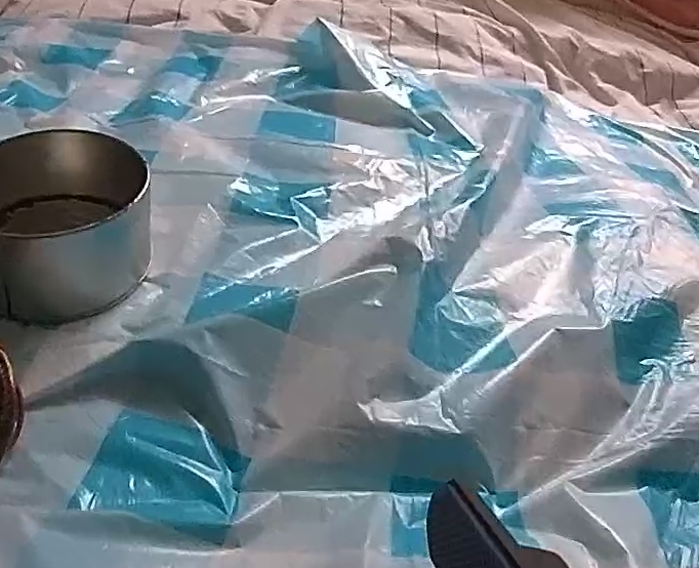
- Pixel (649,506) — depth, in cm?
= 22.3
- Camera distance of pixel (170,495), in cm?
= 20.2
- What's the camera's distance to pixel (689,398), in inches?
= 10.6
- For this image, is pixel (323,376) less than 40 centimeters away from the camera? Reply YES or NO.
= YES.
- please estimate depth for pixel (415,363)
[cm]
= 26.2
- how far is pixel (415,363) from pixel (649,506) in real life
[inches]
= 4.6
